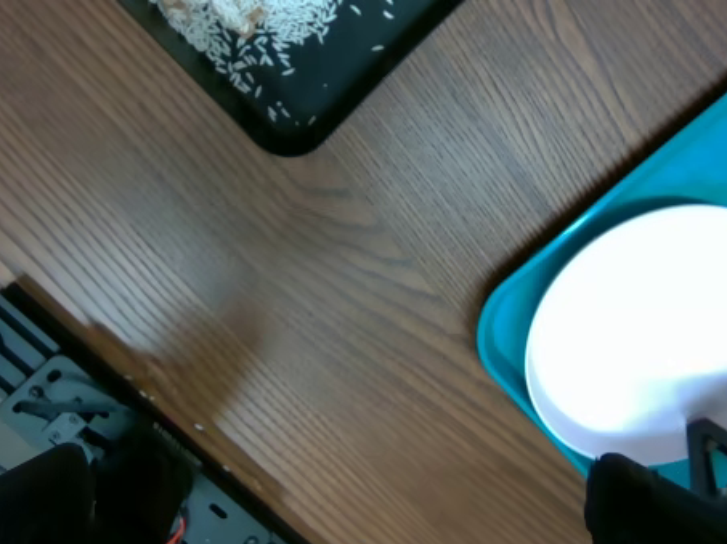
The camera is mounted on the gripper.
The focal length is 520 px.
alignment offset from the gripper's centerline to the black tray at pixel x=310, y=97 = 0.02 metres left, 0.04 metres up
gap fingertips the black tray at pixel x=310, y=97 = 0.25 metres
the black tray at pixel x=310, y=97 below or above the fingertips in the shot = above
